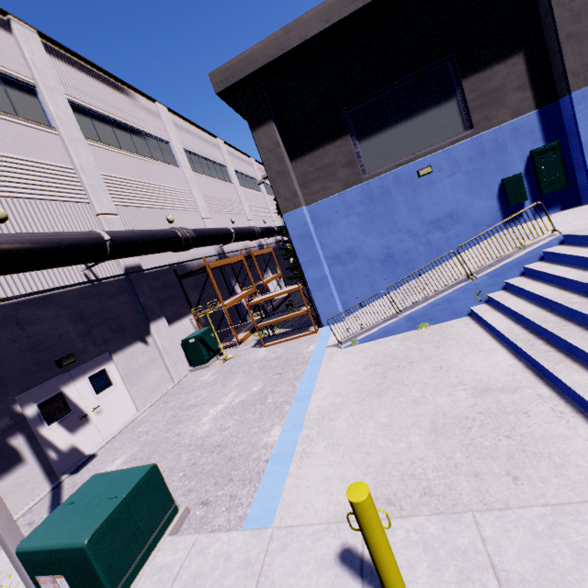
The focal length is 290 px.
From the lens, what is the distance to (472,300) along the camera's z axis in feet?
27.5

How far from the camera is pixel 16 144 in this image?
964cm

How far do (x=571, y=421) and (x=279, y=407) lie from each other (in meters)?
5.50

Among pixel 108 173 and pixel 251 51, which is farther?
pixel 108 173

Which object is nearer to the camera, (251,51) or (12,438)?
(12,438)

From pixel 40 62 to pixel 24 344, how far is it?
1097 centimetres

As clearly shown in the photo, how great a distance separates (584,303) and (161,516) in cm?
821

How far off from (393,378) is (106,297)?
34.1ft

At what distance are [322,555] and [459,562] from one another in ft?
4.82

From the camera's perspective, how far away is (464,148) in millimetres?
10531

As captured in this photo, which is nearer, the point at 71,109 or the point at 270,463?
the point at 270,463

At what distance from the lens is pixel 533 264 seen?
25.4ft

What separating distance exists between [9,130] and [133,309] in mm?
6958

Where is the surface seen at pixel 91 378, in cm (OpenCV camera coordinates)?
(-666, 280, 967)

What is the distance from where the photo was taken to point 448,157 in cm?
1070

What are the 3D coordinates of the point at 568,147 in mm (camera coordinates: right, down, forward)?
(9204, -4918, 9867)

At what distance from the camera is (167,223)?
15.8 metres

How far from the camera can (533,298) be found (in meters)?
6.77

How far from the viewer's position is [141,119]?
16.5 m

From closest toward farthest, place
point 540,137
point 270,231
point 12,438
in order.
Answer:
point 12,438, point 540,137, point 270,231

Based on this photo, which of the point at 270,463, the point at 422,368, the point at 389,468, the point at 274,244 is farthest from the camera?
the point at 274,244

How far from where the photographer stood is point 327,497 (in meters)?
4.29

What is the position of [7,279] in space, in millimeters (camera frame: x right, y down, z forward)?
(-8054, -401, 8273)
